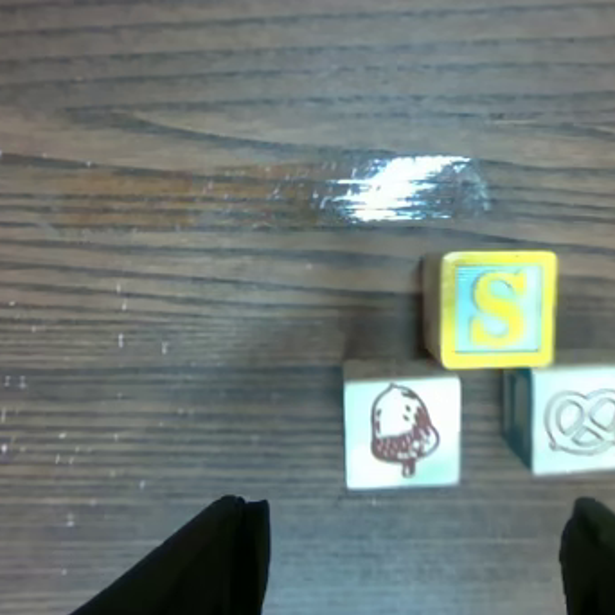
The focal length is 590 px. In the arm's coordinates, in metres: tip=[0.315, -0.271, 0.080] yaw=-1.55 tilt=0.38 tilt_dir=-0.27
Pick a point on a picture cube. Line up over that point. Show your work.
Picture cube: at (488, 288)
Going straight down, the gripper lands at: (367, 435)
Gap right in the image ≈ 0.031 m
Gap up in the image ≈ 0.038 m
Image right, in the arm's axes = (cos(yaw), sin(yaw)) = (cos(-1.55), sin(-1.55)) = (0.021, -1.000)
Image up, in the arm's axes = (-sin(yaw), cos(yaw)) = (1.000, 0.021)
Move = gap right × image right + gap up × image up = 0.031 × (0.021, -1.000) + 0.038 × (1.000, 0.021) = (0.039, -0.030) m
Goal = tip + move = (0.315, -0.271) + (0.039, -0.030) = (0.354, -0.301) m
Distance to move = √(0.039² + (-0.030)²) = 0.049 m
Lined up already (within 0.02 m)? 0.049 ≥ 0.02, so no
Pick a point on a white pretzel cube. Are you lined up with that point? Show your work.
White pretzel cube: at (570, 410)
Going straight down, the gripper lands at: (367, 435)
Gap right in the image ≈ 0.054 m
Gap up in the image ≈ 0.006 m
Image right, in the arm's axes = (cos(yaw), sin(yaw)) = (cos(-1.55), sin(-1.55)) = (0.021, -1.000)
Image up, in the arm's axes = (-sin(yaw), cos(yaw)) = (1.000, 0.021)
Move = gap right × image right + gap up × image up = 0.054 × (0.021, -1.000) + 0.006 × (1.000, 0.021) = (0.007, -0.054) m
Goal = tip + move = (0.315, -0.271) + (0.007, -0.054) = (0.322, -0.325) m
Distance to move = √(0.007² + (-0.054)²) = 0.054 m
Lined up (within 0.02 m)? 0.054 ≥ 0.02, so no
